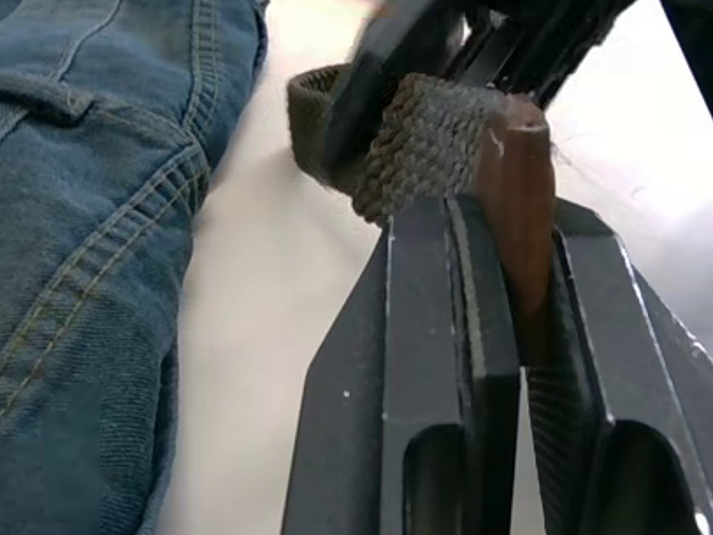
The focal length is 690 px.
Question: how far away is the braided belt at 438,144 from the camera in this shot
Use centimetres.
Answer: 14.1

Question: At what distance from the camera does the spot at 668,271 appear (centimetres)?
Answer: 26.9

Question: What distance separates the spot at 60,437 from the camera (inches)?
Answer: 6.1

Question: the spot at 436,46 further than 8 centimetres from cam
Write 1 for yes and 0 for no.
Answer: 1

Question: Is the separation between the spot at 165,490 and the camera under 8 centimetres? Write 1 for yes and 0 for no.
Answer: 0

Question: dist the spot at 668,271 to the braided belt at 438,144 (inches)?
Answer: 6.7

